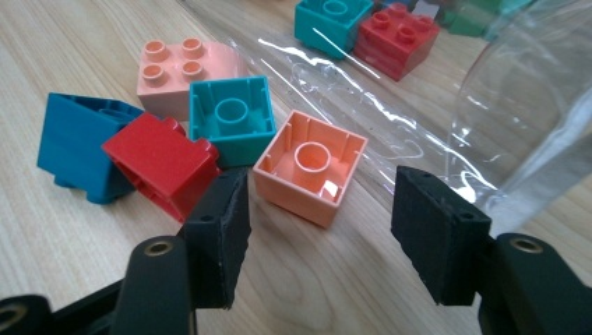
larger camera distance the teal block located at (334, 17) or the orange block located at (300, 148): teal block
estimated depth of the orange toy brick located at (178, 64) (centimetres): 13.4
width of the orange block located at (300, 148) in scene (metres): 0.032
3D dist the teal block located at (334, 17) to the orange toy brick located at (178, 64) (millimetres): 82
